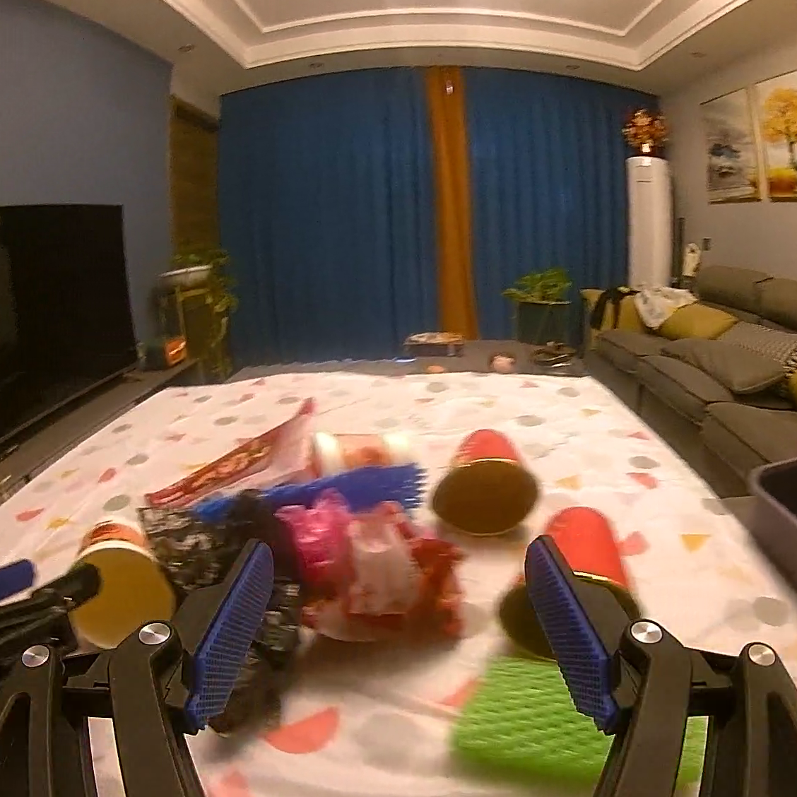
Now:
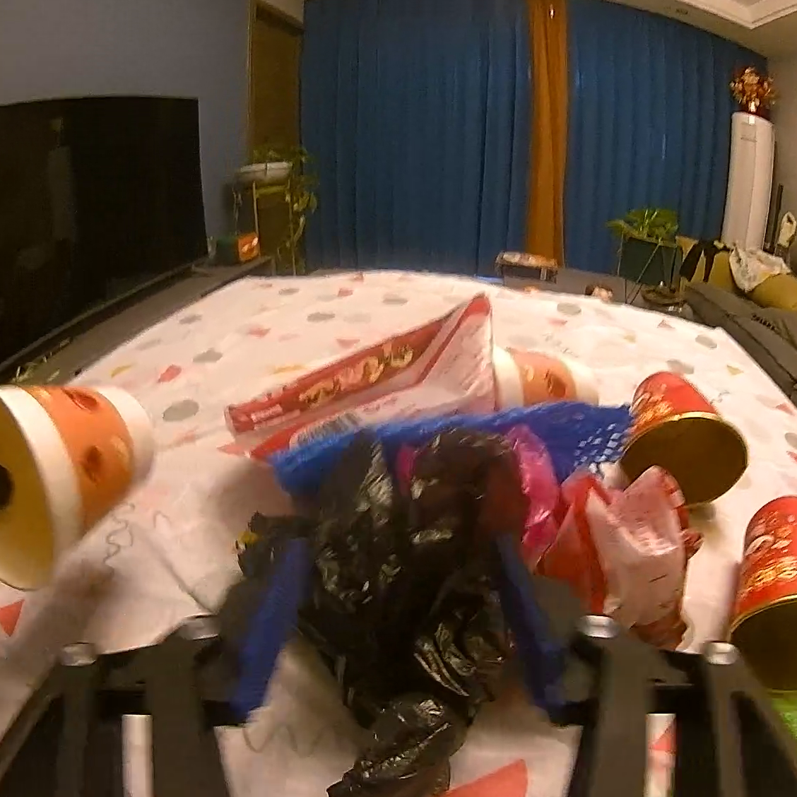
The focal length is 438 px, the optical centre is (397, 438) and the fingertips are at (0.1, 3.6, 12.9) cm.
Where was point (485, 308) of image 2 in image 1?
[310, 407]
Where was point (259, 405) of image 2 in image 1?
[167, 492]
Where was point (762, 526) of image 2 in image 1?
[541, 535]
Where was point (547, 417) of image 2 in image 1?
[348, 480]
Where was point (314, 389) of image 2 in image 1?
[203, 478]
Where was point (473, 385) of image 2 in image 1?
[294, 464]
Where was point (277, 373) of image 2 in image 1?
[188, 469]
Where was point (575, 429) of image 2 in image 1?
[374, 486]
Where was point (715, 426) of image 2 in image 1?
[498, 465]
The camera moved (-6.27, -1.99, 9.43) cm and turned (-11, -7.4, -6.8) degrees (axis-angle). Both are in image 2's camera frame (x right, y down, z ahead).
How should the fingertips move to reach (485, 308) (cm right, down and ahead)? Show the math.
Same point in image 1: (310, 407)
Lens distortion: small
With the camera's turn undone = (310, 407) rotated by (11, 7.4, 6.8) degrees = (375, 315)
Shift in x = 375 − 485 = -110 px
Pixels from centre = 375 − 397 = -22 px
Depth = (focal length × move right − pixels from centre × move ahead) ÷ shift = (438 × (-6.27) − (-22) × 9.43) ÷ (-110) = (-2746.26 − (-207.46)) ÷ (-110) = -2538.8 ÷ (-110) = 23.1 cm
Right of the camera ≈ 4.9 cm
Down from the camera ≈ -7.2 cm
Offset = (right, down, depth) − fingertips = (4.9, -7.2, 23.1) − (0.1, 3.6, 12.9) = (4.8, -10.8, 10.2) cm
Would closing now pinch that exact spot? no
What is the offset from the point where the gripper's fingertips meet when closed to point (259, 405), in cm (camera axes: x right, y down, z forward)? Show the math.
Same point in image 1: (167, 492)
Lens distortion: too large to triangulate
Depth by eye ≈ 23.2 cm
Right of the camera ≈ -7.6 cm
Down from the camera ≈ -1.8 cm
Offset = (right, down, depth) − fingertips = (-7.6, -1.8, 23.2) − (0.1, 3.6, 12.9) = (-7.7, -5.4, 10.3) cm
Would closing now pinch that exact spot? no
